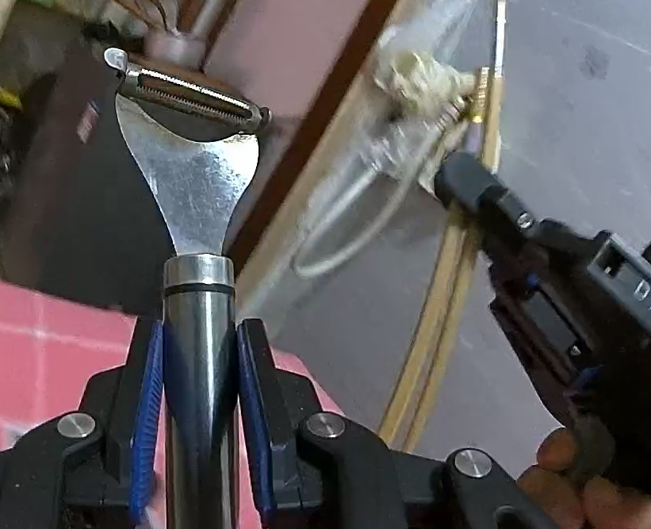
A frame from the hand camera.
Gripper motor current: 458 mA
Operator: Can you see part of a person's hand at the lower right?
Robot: Yes, some fingers are visible at the lower right.
Operator: Of point (44, 408) and point (410, 523), which is a longer way from the camera?
Robot: Point (44, 408).
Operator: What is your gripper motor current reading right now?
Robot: 458 mA
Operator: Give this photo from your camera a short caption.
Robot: Gripper holding a metal peeler
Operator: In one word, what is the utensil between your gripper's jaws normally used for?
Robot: Peeling
Operator: how far is it the pink checked tablecloth near (0, 354) to the steel peeler near (193, 162)
I need it in mm.
Robot: Approximately 342 millimeters.
Operator: Between the steel peeler near (193, 162) and the pink checked tablecloth near (0, 354), how much farther out is the latter? I need it in mm.
Robot: Approximately 213 millimeters.
